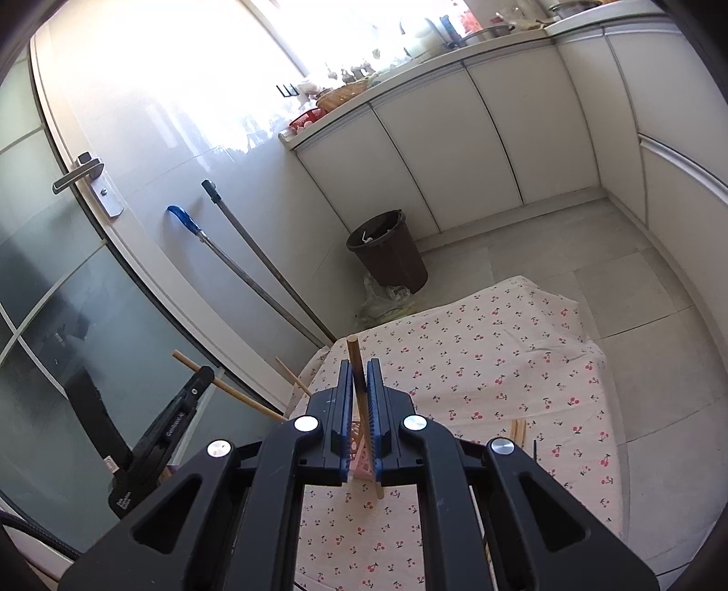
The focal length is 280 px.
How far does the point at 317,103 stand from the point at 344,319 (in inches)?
38.34

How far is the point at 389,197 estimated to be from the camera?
1143 millimetres

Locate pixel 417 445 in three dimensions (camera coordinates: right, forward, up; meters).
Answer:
(0.017, 0.073, -0.042)

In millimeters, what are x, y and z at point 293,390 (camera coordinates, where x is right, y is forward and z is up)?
(-165, 669, -226)

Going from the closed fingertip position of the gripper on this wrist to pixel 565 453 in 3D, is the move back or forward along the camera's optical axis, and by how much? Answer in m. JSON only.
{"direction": "forward", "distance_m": 0.117}

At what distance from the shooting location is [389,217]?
1.15 metres

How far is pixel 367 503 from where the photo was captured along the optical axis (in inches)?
13.72

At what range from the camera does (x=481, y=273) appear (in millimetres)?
995

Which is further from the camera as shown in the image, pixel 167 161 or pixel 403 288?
pixel 403 288

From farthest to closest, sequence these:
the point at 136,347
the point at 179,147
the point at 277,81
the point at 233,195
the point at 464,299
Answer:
the point at 277,81
the point at 233,195
the point at 179,147
the point at 464,299
the point at 136,347

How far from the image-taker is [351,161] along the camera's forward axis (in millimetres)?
1072

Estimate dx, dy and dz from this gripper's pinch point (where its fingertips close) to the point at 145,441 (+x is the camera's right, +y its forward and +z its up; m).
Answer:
(-0.153, 0.008, -0.064)

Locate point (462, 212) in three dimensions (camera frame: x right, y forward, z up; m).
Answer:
(0.443, 1.106, 0.376)

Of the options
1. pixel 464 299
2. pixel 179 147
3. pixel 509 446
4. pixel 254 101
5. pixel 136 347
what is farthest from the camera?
pixel 254 101

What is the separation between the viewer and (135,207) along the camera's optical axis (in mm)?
491

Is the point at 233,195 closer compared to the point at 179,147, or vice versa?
the point at 179,147

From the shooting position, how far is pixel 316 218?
3.714 ft

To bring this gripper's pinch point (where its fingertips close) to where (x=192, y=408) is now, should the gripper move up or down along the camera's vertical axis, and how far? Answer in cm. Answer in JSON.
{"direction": "down", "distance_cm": 4.7}

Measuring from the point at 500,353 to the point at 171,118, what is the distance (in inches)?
42.06

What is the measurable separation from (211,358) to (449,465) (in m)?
0.57

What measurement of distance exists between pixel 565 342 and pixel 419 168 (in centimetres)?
89.8

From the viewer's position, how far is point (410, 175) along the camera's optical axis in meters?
1.05

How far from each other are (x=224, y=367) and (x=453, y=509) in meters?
0.58

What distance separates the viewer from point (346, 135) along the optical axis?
39.25 inches

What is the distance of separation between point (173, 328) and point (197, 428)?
0.20 meters

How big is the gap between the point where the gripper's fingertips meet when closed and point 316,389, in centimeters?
52.9

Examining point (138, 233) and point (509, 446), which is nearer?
point (509, 446)
